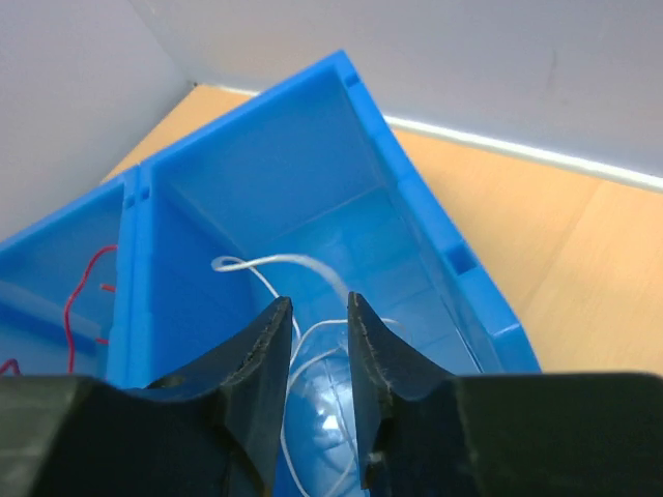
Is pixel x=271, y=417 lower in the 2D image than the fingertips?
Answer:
Yes.
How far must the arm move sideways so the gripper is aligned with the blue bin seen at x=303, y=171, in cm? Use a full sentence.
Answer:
Seen from the wrist camera, the blue bin seen at x=303, y=171 is offset from the fingertips by 1.6 centimetres to the left.
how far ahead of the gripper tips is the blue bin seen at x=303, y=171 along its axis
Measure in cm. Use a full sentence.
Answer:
Depth-wise, along the approach, the blue bin seen at x=303, y=171 lies in front of the fingers by 14.8 centimetres.
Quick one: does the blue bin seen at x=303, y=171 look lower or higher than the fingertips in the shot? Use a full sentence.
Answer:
The blue bin seen at x=303, y=171 is higher in the shot.
